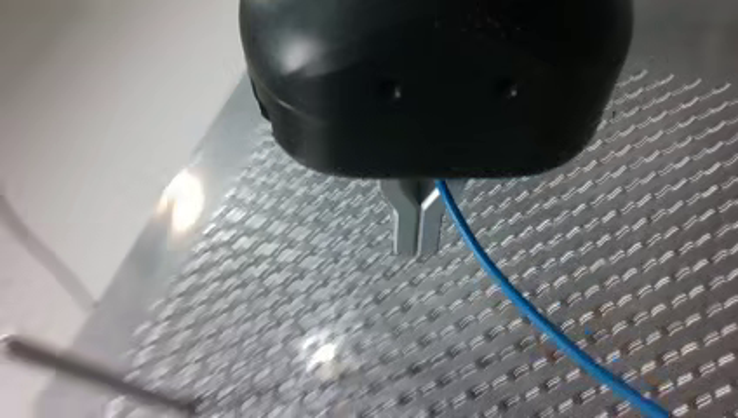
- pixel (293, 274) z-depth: 39cm
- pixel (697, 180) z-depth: 37cm
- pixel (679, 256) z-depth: 35cm
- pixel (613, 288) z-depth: 35cm
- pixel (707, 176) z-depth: 37cm
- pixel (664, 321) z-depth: 33cm
